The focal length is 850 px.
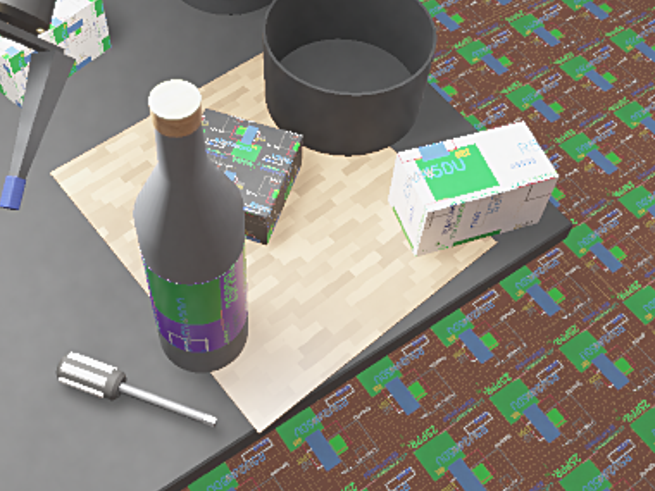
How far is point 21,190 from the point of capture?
0.540 m

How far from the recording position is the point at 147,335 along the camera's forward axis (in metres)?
0.741

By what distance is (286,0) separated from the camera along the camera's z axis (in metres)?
0.849

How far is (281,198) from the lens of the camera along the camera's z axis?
2.599ft

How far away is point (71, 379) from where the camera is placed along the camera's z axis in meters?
0.696

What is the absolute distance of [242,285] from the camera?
2.130 ft

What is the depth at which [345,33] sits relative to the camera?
3.034 ft

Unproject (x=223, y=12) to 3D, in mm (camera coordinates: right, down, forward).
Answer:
(-118, -263, 943)

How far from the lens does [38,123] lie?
54.2 centimetres

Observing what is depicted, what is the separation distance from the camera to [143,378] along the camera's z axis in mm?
721

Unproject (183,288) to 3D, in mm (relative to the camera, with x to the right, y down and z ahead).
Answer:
(-101, 29, 602)
